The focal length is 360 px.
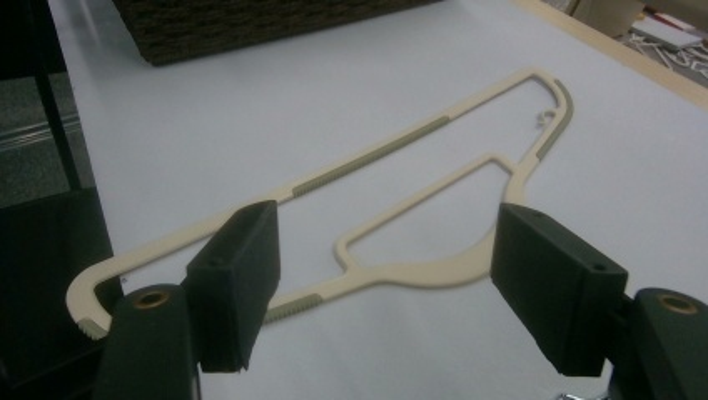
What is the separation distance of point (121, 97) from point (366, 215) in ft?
0.750

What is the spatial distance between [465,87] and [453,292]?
21.2cm

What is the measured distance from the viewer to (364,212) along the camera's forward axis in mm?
245

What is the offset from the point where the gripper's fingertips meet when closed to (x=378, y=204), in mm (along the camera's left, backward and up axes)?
(-8, -137, 4)

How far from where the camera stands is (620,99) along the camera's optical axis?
348mm

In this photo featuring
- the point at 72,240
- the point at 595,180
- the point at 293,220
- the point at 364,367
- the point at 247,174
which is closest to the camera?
the point at 364,367

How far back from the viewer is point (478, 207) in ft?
0.837

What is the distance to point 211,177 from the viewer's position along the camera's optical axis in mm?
252

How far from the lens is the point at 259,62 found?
34.2 cm

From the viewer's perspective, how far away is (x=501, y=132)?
0.307 meters

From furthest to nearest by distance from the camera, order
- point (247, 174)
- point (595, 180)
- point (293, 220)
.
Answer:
point (595, 180) → point (247, 174) → point (293, 220)

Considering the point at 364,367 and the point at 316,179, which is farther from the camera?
the point at 316,179

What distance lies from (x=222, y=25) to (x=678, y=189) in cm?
40.3

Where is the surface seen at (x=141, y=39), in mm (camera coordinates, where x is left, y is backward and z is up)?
(179, -305, 136)

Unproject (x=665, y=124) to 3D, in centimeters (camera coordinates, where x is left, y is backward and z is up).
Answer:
(-28.4, -32.8, 6.9)

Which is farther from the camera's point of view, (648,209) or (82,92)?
(82,92)

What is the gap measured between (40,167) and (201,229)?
1.242m

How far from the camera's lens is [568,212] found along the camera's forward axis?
0.258 metres

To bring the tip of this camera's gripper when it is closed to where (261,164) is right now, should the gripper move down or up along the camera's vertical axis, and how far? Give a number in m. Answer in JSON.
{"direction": "up", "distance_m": 0.033}

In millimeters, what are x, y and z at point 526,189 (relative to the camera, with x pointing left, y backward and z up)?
(-129, -268, 8)

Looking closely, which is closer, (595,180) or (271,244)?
(271,244)

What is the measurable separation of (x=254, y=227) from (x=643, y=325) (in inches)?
3.08

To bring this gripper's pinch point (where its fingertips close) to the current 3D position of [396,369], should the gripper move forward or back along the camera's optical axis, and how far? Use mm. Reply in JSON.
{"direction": "forward", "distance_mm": 72}

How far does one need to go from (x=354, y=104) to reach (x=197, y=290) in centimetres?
26.8

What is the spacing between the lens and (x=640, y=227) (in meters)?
0.253

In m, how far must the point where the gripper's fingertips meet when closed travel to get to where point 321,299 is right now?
0.104

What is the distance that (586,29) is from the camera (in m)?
0.473
